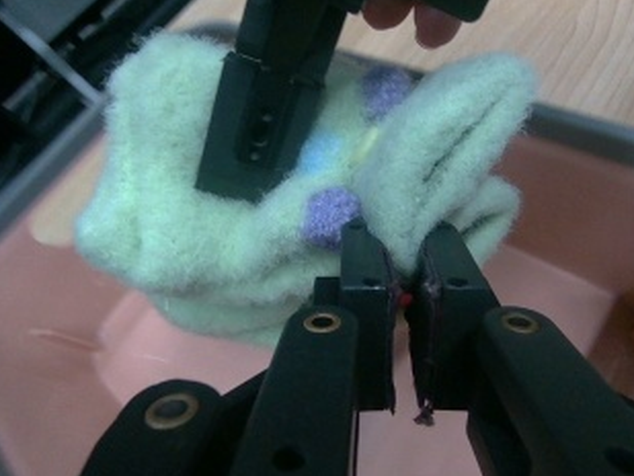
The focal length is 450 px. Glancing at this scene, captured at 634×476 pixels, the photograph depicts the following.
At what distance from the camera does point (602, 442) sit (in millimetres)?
47

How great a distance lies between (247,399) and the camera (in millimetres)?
69

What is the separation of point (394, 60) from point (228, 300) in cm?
23.1

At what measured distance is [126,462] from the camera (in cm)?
5.2

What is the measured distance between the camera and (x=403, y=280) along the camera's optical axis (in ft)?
0.308

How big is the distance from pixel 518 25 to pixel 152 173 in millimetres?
257

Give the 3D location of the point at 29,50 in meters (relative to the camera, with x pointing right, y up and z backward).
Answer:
(-0.865, 0.568, -1.413)

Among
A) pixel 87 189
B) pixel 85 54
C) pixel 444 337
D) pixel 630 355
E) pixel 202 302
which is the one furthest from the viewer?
pixel 85 54

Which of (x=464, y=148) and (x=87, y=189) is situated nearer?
(x=464, y=148)

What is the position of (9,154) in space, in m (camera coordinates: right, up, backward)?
(-1.035, 0.281, -1.583)

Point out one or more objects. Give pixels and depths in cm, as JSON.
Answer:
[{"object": "fuzzy pale-green sock", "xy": [257, 226], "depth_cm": 11.8}]

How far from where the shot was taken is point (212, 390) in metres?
0.063

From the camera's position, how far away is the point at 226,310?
136 millimetres

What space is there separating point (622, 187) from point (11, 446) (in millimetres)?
223

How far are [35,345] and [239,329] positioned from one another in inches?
5.94

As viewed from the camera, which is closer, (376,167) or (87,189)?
(376,167)

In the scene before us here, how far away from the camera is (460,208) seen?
0.323 feet

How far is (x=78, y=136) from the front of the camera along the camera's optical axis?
22.7 centimetres
